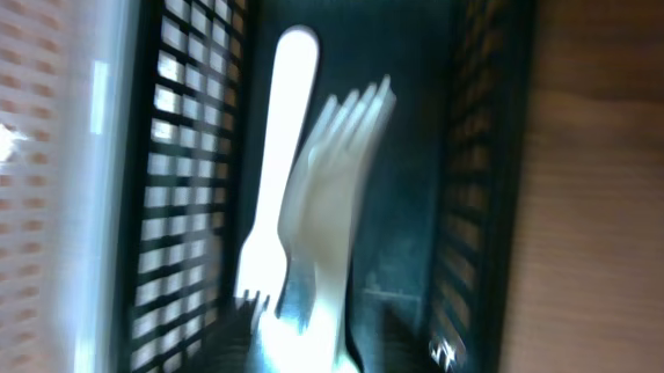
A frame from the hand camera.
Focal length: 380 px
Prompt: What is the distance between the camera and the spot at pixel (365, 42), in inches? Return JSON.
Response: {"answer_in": 7.3}

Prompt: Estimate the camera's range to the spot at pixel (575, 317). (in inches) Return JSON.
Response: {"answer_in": 6.9}

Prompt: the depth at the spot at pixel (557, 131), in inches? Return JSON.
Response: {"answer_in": 7.0}

